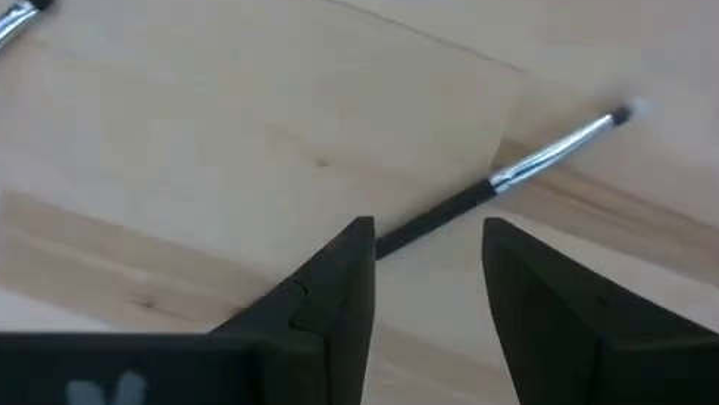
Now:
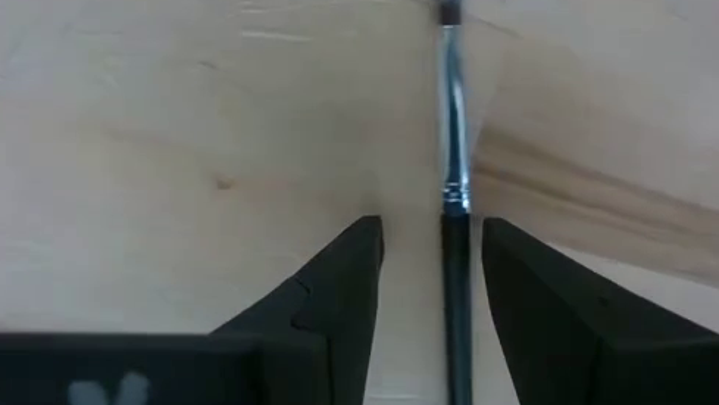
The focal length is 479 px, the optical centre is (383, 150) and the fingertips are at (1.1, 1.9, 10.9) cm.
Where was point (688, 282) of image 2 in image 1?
[659, 268]
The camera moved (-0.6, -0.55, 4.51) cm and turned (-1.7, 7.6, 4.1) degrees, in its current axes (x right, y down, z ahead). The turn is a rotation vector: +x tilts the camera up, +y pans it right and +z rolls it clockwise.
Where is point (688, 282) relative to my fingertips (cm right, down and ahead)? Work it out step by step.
Same point in image 1: (659, 268)
Lens distortion: small
Without the rotation = (659, 268) rotated by (1.7, -7.6, -4.1) degrees = (585, 230)
Disparity in x = 585 - 688 = -103 px
Pixels from centre = 585 - 383 = 202 px
Depth = (focal length × move right - pixels from centre × move ahead) / disparity = (479 × (-0.6) - 202 × 4.51) / (-103) = (-287.4 - 911.02) / (-103) = -1198.42 / (-103) = 11.6 cm
Right of the camera ≈ 7.5 cm
Down from the camera ≈ 3.3 cm
From the fingertips = (right, down, depth) - fingertips = (7.5, 3.3, 11.6) - (1.1, 1.9, 10.9) = (6.4, 1.4, 0.7) cm
Between the fingers? no
